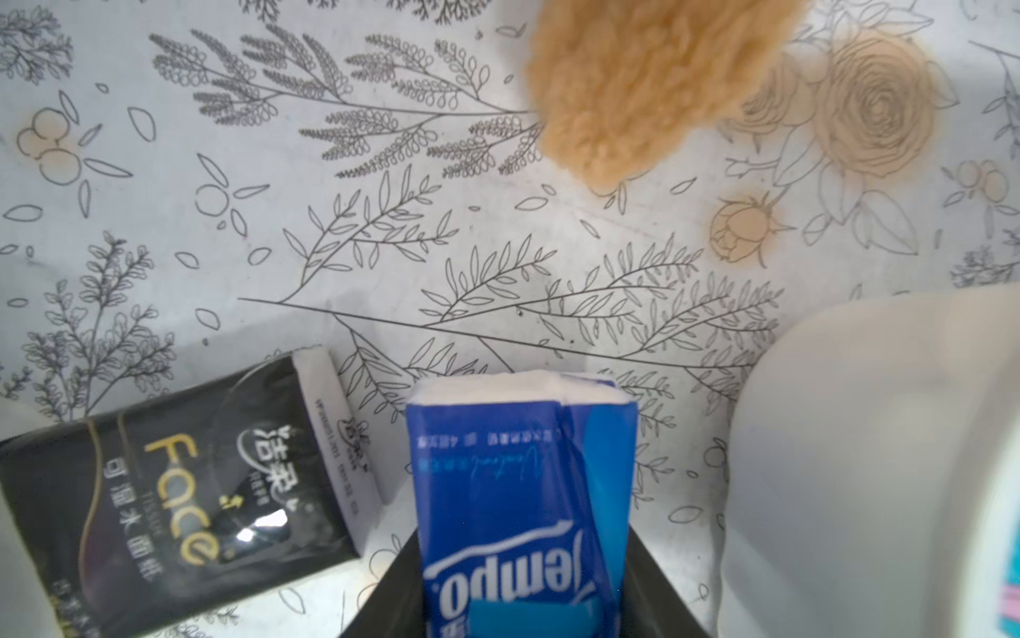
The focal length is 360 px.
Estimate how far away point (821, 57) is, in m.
0.107
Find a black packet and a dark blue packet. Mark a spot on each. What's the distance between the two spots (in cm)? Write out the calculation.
Black packet: pixel (181, 487), depth ~ 7.5 cm
Dark blue packet: pixel (519, 469), depth ~ 6.4 cm
Difference in the image plane ~ 7.1 cm
Depth difference = 7.5 - 6.4 = 1.1 cm
Straight-line distance = sqrt(difference in the image plane**2 + depth difference**2) = sqrt(7.1**2 + 1.1**2) = 7.2 cm
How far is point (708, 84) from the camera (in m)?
0.072
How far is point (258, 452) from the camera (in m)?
0.078
